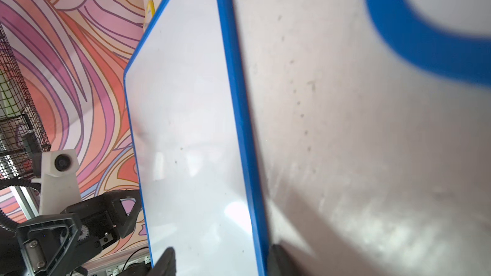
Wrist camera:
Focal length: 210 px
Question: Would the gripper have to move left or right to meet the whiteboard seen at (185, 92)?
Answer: Left, that's it.

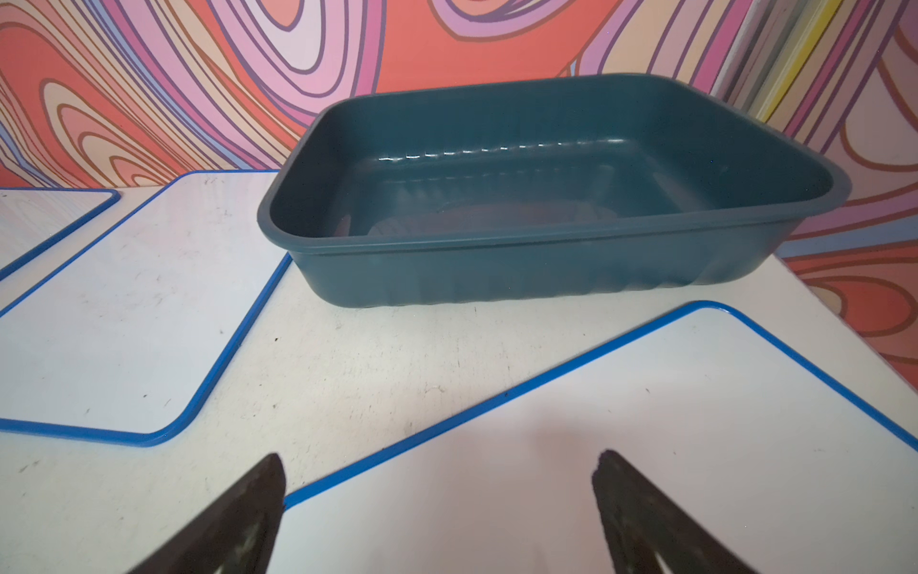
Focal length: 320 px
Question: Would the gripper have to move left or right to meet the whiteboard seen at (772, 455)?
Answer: Right, that's it.

